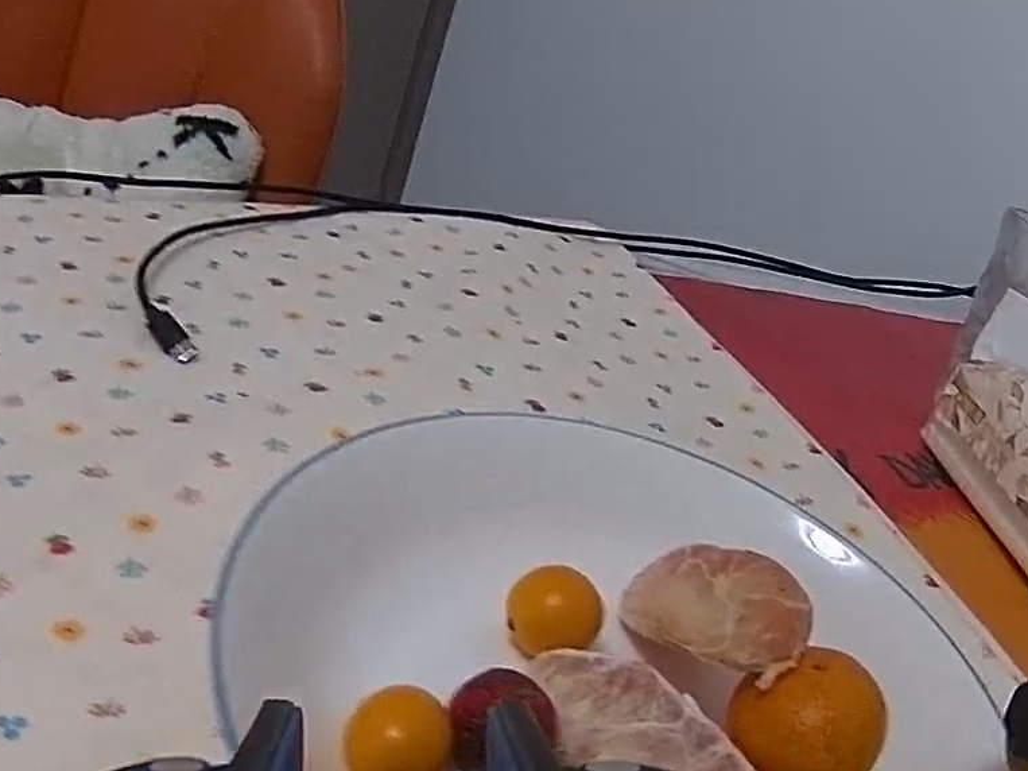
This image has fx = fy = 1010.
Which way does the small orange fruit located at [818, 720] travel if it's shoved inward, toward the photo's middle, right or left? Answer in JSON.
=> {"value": "left"}
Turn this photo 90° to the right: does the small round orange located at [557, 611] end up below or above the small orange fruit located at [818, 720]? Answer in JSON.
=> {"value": "above"}
